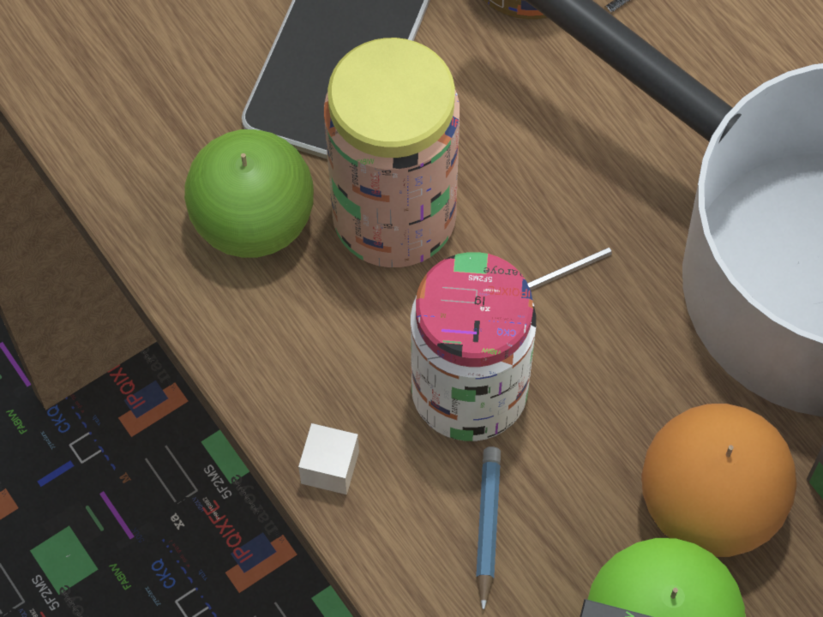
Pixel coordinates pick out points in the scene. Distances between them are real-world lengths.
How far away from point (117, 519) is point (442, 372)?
1039 millimetres

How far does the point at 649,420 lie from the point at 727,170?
0.150 m

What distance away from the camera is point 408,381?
1132 millimetres

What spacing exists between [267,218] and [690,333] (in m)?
0.242

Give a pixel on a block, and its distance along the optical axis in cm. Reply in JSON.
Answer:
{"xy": [328, 458], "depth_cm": 108.6}

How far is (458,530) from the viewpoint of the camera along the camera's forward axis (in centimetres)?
109.5

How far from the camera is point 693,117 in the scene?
43.14 inches

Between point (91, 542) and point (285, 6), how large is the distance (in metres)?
0.903

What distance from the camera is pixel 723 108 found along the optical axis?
1094 mm

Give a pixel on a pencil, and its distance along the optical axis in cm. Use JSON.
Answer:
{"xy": [488, 521], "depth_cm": 108.8}

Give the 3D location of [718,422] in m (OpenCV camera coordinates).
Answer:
(0.156, 0.058, 1.046)

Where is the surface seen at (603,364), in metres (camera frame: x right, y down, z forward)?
(0.105, 0.031, 1.135)

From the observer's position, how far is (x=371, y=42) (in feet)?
3.480

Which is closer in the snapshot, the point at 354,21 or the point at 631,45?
the point at 631,45

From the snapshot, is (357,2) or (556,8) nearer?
(556,8)

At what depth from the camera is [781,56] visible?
121.9cm

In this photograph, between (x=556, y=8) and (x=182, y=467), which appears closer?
(x=556, y=8)

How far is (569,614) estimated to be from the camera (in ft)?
3.528

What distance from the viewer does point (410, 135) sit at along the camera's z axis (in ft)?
3.403
